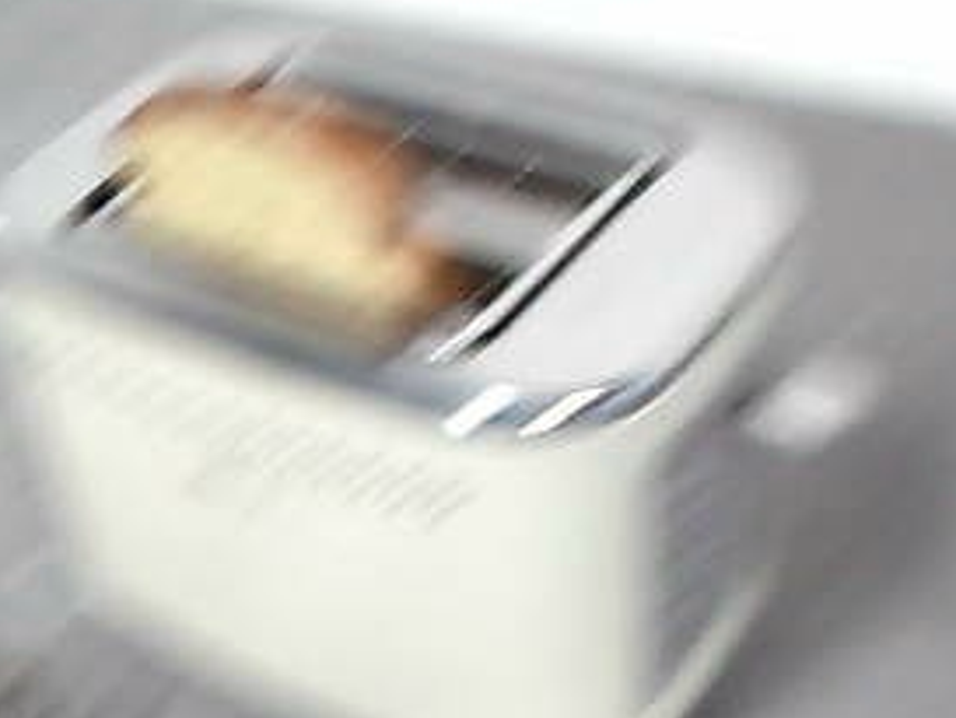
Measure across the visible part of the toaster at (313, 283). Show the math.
True size ~ 23.4 cm
Edges: (228, 689), (364, 44)
Size in the image = sqrt((364 - 228)**2 + (689 - 44)**2) = 659 px
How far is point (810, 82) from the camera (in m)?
0.846
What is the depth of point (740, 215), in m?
0.460
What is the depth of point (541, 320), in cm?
43.3
